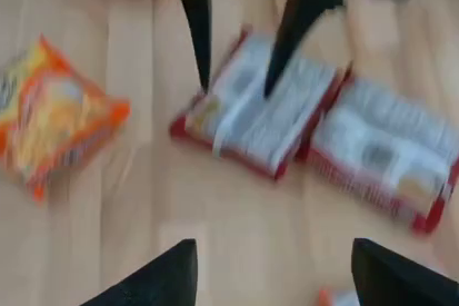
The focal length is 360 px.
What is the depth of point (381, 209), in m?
0.34
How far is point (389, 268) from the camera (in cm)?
8.4
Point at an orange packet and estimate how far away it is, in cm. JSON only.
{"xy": [38, 116], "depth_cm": 30.1}
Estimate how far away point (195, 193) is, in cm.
33.0
